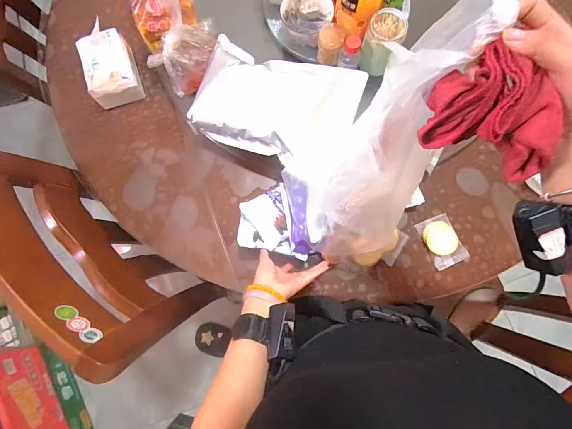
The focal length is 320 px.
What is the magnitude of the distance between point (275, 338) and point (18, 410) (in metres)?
1.156

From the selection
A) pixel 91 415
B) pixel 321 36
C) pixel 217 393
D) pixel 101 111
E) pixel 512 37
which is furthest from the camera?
pixel 91 415

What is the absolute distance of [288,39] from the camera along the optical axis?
69.3 cm

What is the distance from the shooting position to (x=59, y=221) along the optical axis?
61.8cm

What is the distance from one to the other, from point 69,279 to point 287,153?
1.406 ft

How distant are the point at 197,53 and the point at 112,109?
0.794ft

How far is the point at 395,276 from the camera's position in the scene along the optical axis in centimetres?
63.1

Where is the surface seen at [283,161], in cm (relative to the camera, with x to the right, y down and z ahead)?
(-0.5, -10.0, 60.0)

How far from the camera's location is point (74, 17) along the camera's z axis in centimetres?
73.9

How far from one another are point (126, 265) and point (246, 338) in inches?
14.98

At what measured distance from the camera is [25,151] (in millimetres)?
1640

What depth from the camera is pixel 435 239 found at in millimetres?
631

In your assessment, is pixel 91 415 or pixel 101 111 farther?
pixel 91 415

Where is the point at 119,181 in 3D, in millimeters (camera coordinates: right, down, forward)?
(-348, -68, 668)

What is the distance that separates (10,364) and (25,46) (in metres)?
0.999

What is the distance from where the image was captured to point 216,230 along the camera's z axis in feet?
2.157

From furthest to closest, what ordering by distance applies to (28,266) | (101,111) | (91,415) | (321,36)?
(91,415), (101,111), (321,36), (28,266)

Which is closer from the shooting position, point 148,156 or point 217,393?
point 217,393

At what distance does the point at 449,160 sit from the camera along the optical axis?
67.1 cm

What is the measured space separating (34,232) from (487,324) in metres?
1.127

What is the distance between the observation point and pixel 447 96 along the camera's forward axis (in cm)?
28.0

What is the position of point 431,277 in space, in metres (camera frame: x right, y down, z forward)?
(0.288, 0.125, 0.632)
